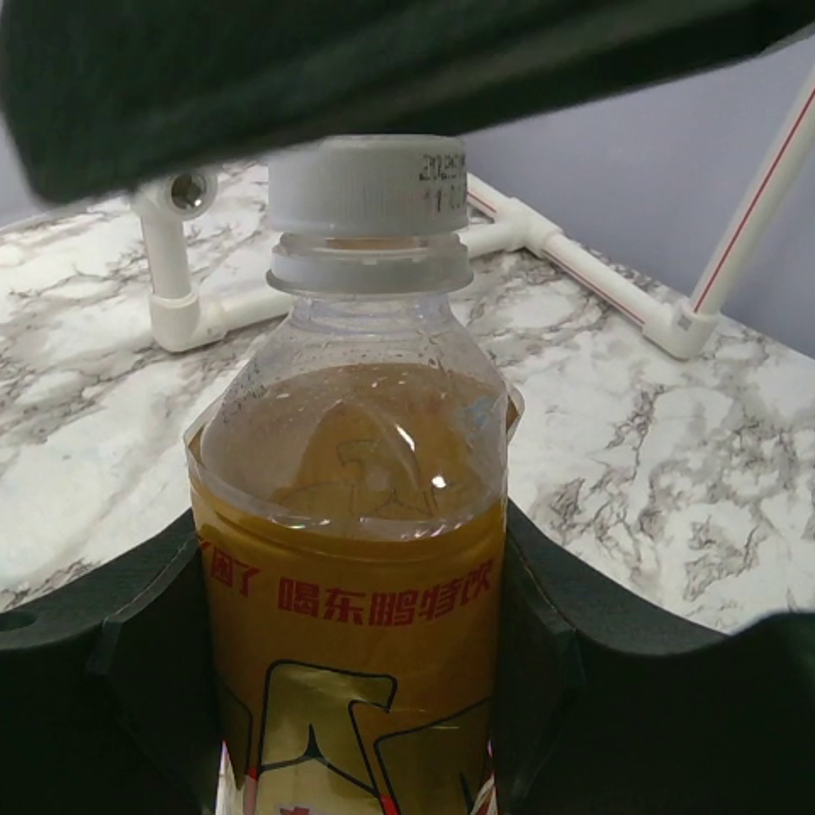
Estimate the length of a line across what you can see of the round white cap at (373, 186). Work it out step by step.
Physical size ≈ 2.8 cm
Opposite edges: (269, 186), (466, 186)
Size in the image = 466 - 269 = 197 px
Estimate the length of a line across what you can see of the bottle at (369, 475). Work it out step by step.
Physical size ≈ 4.9 cm
Opposite edges: (191, 475), (505, 475)
Size in the image = 505 - 191 = 314 px
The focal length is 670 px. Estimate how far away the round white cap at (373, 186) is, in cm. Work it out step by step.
Distance from the camera = focal length × physical size / size in the image = 670 × 2.8 / 197 = 9.5 cm
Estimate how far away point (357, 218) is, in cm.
8.9
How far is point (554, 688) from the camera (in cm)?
7.9
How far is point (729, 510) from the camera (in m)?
0.458
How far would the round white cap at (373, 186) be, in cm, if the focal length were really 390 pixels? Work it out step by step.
Distance from the camera = focal length × physical size / size in the image = 390 × 2.8 / 197 = 5.5 cm
